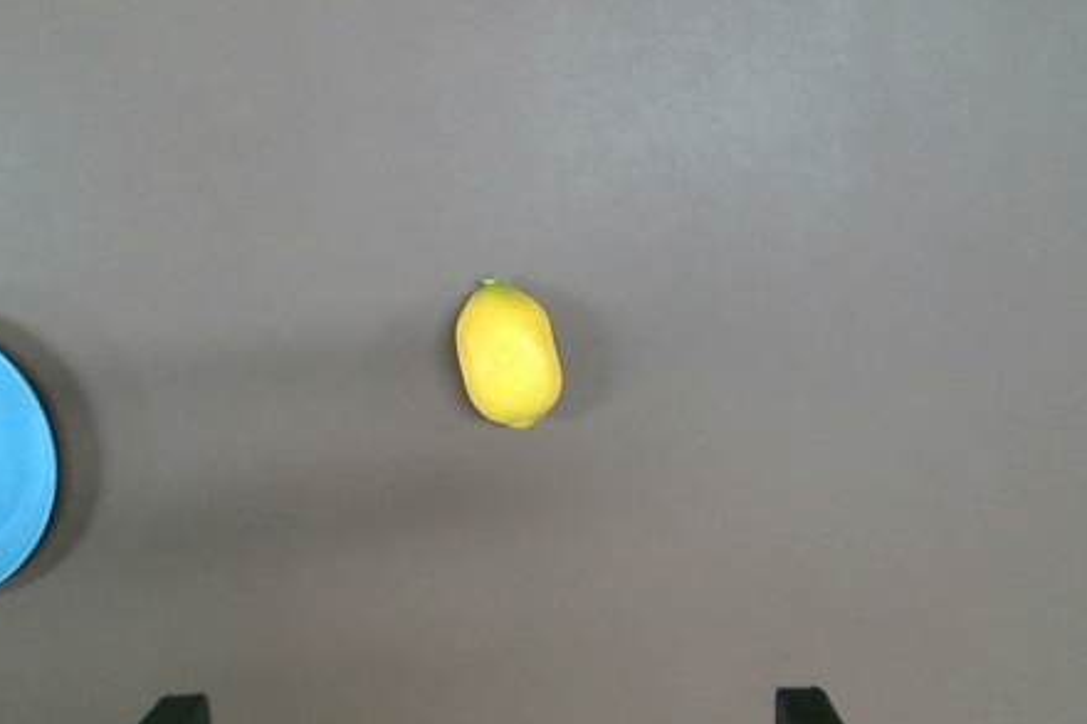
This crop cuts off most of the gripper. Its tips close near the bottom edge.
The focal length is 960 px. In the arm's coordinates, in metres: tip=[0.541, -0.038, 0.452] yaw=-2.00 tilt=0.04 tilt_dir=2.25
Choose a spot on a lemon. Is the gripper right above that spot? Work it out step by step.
Lemon: pixel (510, 357)
Spot straight below the gripper: (545, 356)
Gap right in the image: about -0.021 m
Gap up in the image: about 0.000 m
Image right, in the arm's axes = (cos(yaw), sin(yaw)) = (cos(-2.00), sin(-2.00)) = (-0.416, -0.909)
Image up, in the arm's axes = (-sin(yaw), cos(yaw)) = (0.909, -0.416)
Move = gap right * image right + gap up * image up = -0.021 * (-0.416, -0.909) + 0.000 * (0.909, -0.416) = (0.009, 0.019) m
New position = tip + move = (0.541, -0.038) + (0.009, 0.019) = (0.550, -0.019) m
Length of the move = sqrt(0.009^2 + 0.019^2) = 0.021 m
Lined up (within 0.02 m)? 0.021 >= 0.02, so no
